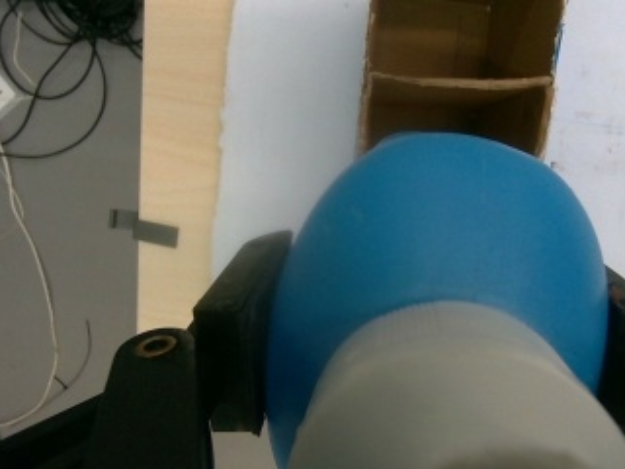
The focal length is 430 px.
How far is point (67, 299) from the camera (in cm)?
119.7
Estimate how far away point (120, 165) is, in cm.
112.1
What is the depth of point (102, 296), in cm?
119.2
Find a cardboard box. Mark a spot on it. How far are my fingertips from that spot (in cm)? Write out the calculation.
Where the fingertips would meet: at (402, 263), depth: about 11.4 cm
Cardboard box: at (458, 53), depth: about 37.0 cm
Forward = object depth - fingertip depth = 37.0 - 11.4 = 25.6 cm
Right of the fingertips: about 7.1 cm
Down from the fingertips: about -16.6 cm
Total distance = sqrt(forward^2 + right^2 + down^2) = sqrt(25.6^2 + 7.1^2 + (-16.6)^2) = 31.3 cm
